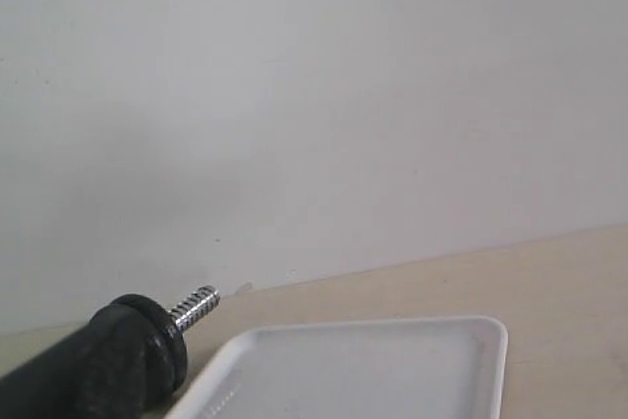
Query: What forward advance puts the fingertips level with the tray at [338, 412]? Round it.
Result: 30 cm
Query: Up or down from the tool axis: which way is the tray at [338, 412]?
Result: down
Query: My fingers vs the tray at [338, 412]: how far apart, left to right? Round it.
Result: left by 4 cm
